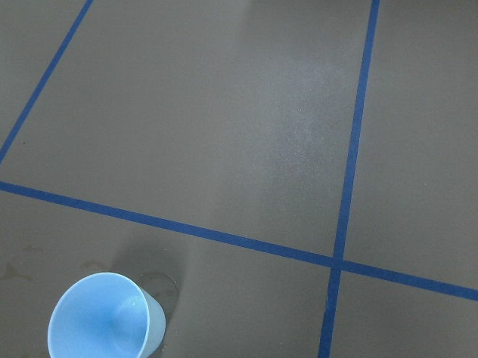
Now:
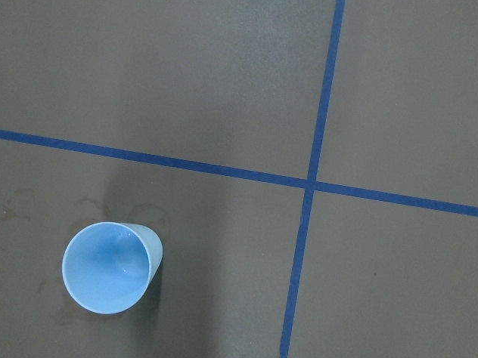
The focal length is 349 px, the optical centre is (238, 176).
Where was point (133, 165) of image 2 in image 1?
[148, 229]
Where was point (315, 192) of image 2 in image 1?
[343, 272]
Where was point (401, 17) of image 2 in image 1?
[422, 107]
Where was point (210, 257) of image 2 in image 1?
[219, 342]
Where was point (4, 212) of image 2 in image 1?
[6, 270]
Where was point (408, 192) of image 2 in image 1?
[450, 280]
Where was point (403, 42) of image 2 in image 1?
[426, 128]
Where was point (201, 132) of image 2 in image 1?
[222, 201]
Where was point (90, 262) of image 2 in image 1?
[82, 329]
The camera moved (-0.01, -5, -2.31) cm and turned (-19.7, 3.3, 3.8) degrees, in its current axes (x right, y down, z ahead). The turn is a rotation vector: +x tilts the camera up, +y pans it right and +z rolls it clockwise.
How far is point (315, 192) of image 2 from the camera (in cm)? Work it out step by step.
Same point in image 1: (343, 272)
Lens distortion: small
Without the rotation = (343, 272) rotated by (19.7, -3.3, -3.8) degrees = (320, 143)
Parallax in y = 143 - 192 = -49 px
Pixels from centre = 143 - 176 = -33 px
Depth = (focal length * move down - pixels from centre * move ahead) / parallax = (349 * (-5) - (-33) * (-2.31)) / (-49) = (-1745 - 76.23) / (-49) = -1821.23 / (-49) = 37.2 cm
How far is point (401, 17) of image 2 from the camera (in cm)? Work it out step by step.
Same point in image 1: (422, 107)
Lens distortion: small
Without the rotation = (422, 107) rotated by (19.7, -3.3, -3.8) degrees = (412, -42)
Parallax in y = -42 - 17 = -59 px
Pixels from centre = -42 - 176 = -218 px
Depth = (focal length * move down - pixels from centre * move ahead) / parallax = (349 * (-5) - (-218) * (-2.31)) / (-59) = (-1745 - 503.58) / (-59) = -2248.58 / (-59) = 38.1 cm
